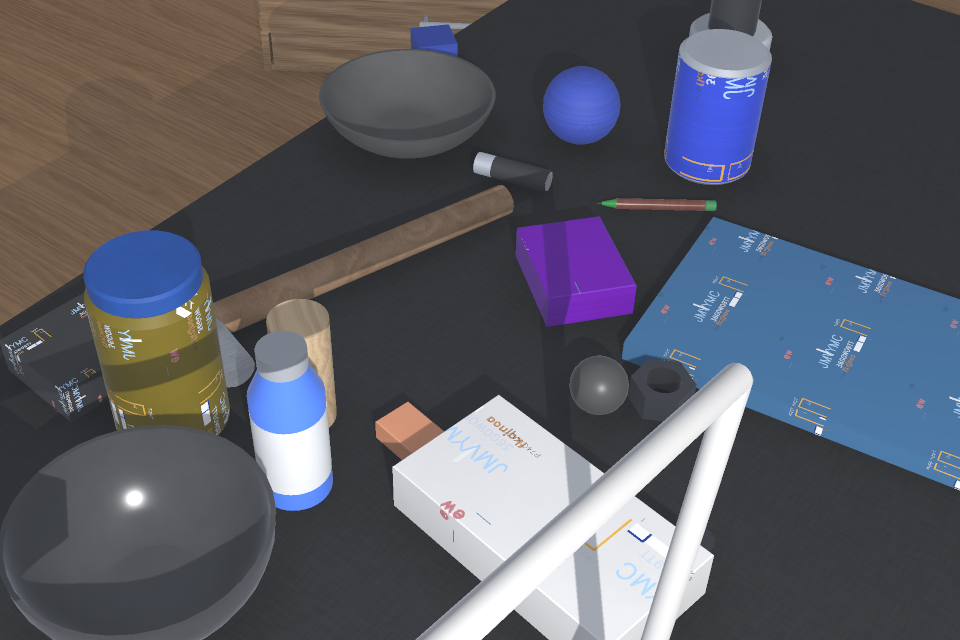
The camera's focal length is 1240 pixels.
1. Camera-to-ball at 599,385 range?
0.816 metres
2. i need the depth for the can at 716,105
0.990 metres
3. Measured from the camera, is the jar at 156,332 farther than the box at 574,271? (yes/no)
no
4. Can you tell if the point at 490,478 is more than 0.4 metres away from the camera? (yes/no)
yes
